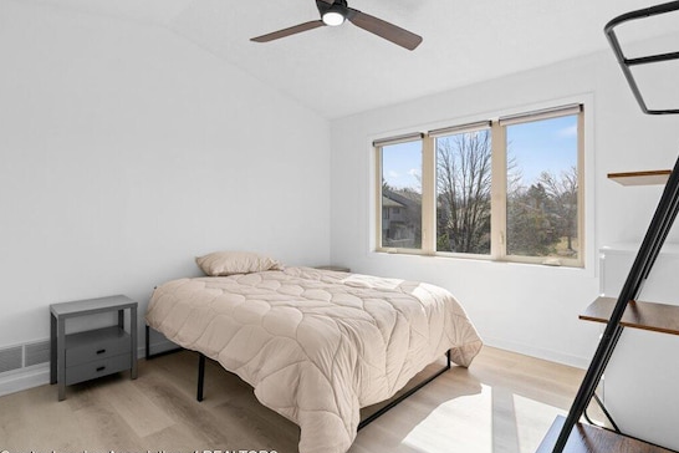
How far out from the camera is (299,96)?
4.49m

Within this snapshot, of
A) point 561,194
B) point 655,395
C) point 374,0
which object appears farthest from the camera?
point 561,194

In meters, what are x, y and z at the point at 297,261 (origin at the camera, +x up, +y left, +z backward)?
(-0.42, 0.49, -4.64)

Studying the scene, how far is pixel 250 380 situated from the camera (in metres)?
2.11

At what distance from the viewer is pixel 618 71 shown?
2678 millimetres

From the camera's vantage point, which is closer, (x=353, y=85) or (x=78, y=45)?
(x=78, y=45)

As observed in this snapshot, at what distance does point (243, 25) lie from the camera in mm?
3345

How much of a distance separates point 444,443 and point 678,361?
130 centimetres

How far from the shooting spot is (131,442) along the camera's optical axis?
85.4 inches

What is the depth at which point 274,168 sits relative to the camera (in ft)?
14.4

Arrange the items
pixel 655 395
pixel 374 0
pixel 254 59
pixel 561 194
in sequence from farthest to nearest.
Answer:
pixel 254 59 > pixel 561 194 > pixel 374 0 > pixel 655 395

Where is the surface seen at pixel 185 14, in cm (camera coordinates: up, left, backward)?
(183, 132, -331)

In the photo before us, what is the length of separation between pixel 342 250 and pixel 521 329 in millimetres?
2264

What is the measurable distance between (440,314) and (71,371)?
101 inches

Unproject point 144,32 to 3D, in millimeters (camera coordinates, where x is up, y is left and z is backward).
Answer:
(1722, 1723, -3437)

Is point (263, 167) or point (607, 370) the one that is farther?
point (263, 167)

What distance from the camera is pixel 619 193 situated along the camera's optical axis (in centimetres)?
272

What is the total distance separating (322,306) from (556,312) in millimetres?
2002

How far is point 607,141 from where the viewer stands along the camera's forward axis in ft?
9.07

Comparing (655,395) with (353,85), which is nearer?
(655,395)

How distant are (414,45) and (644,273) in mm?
1913

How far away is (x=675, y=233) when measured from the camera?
8.09 ft

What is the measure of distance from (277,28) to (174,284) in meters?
2.32
